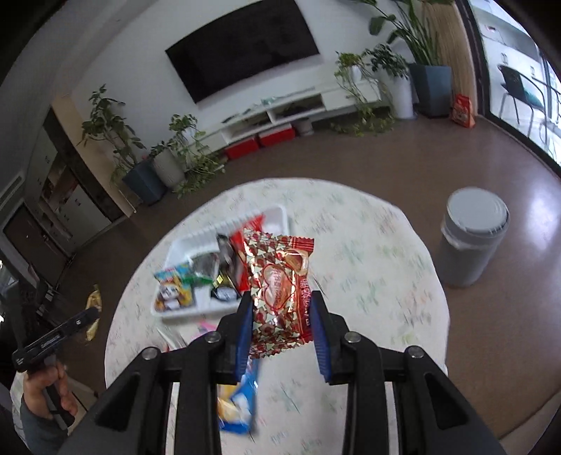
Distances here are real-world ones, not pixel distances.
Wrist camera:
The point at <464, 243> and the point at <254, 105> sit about 2109 millimetres from each other.
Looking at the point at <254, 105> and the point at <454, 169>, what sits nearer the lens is the point at <454, 169>.
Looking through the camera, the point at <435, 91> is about 1157 millimetres away.
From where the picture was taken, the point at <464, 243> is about 419 millimetres away.
